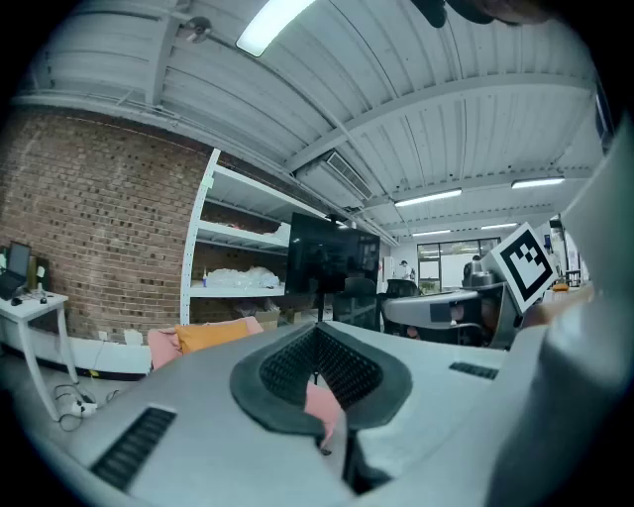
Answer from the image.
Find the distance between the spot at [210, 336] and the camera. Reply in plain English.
The spot at [210, 336] sits 1.8 feet from the camera.
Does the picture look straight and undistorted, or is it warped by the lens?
It is warped by a fisheye-style lens, with curved lines and dark corners.
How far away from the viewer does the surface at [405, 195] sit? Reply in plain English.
The distance between the lens and the surface at [405, 195] is 8.9 feet.
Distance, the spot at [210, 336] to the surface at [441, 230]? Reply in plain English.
Straight-line distance, the spot at [210, 336] to the surface at [441, 230]: 20.7 feet.
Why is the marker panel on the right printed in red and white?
It's actually black and white.
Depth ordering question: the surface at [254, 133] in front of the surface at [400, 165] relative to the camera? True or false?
true
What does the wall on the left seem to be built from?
It seems to be made of brown bricks.
